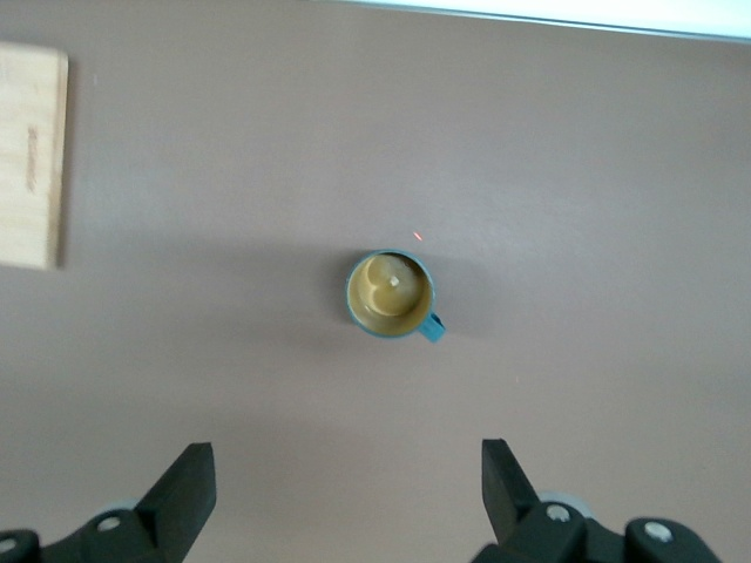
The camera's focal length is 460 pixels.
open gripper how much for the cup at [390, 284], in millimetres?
The cup at [390, 284] has a width of 92 mm.
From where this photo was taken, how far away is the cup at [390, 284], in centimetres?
The cup at [390, 284] appears at a camera distance of 50.0 cm.
